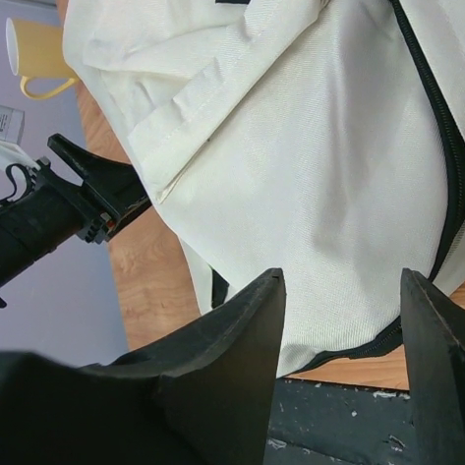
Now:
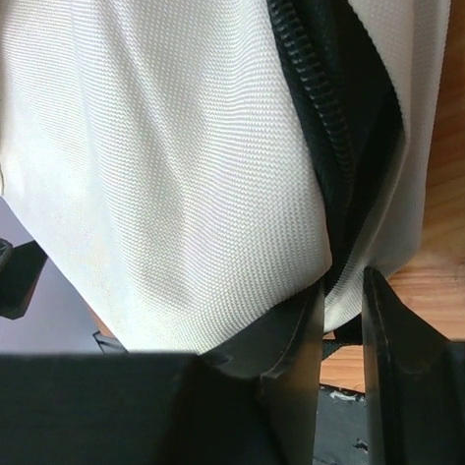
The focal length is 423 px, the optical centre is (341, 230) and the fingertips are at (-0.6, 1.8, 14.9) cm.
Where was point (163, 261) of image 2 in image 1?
[329, 236]
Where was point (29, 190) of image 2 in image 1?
[197, 198]
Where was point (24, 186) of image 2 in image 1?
[193, 196]
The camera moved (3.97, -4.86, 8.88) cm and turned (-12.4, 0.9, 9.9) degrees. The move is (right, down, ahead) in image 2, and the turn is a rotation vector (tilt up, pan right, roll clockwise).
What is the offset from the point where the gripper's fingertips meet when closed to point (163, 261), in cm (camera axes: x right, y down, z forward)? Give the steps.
Match in image 1: (329, 236)
Lens distortion: small
Without the rotation = (329, 236) rotated by (12.4, -0.9, -9.9) degrees = (315, 146)
Parallax in x = 315 − 163 = 152 px
Pixels from centre = 315 − 341 = -26 px
Depth = (focal length × move right − pixels from centre × move ahead) ÷ parallax = (423 × 3.97 − (-26) × 8.88) ÷ 152 = (1679.31 − (-230.88)) ÷ 152 = 1910.19 ÷ 152 = 12.6 cm
Right of the camera = (x − centre x) × depth ÷ focal length = (163 − 341) × 12.6 ÷ 423 = -5.3 cm
Down from the camera = (y − centre y) × depth ÷ focal length = (261 − 230) × 12.6 ÷ 423 = 0.9 cm
Offset = (right, down, depth) − fingertips = (-5.3, 0.9, 12.6) − (-0.6, 1.8, 14.9) = (-4.7, -0.9, -2.3) cm
Is that point where the fingertips would close? no
